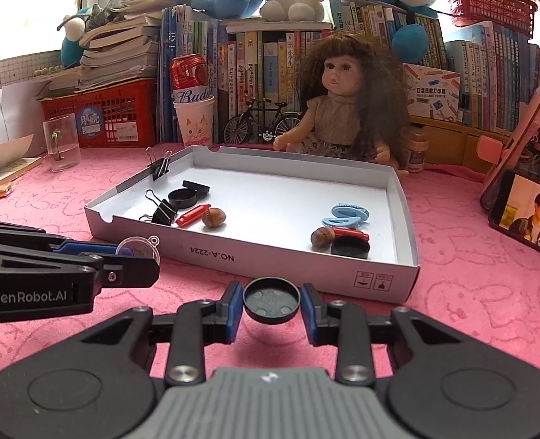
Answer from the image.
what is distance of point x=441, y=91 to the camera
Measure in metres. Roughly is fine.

0.44 m

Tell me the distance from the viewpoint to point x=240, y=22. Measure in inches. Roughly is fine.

19 in

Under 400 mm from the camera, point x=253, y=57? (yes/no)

no

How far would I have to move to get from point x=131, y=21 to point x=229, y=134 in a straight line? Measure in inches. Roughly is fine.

13 in

